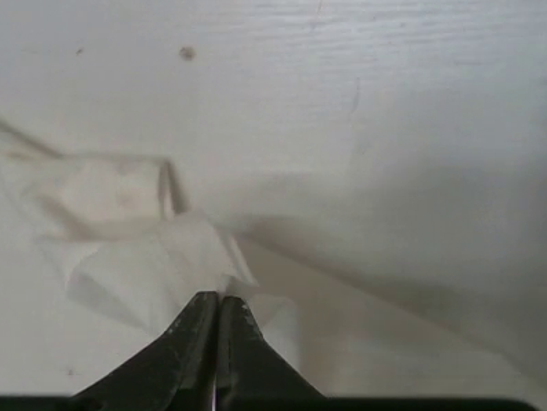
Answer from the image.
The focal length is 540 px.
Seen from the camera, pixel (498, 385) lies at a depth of 22.1 cm.
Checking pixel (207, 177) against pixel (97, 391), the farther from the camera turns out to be pixel (207, 177).
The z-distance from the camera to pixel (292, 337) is 22.3 cm.
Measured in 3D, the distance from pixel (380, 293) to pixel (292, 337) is 4.2 cm.
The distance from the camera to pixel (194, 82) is 24.0 cm.
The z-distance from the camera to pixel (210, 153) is 24.3 cm.
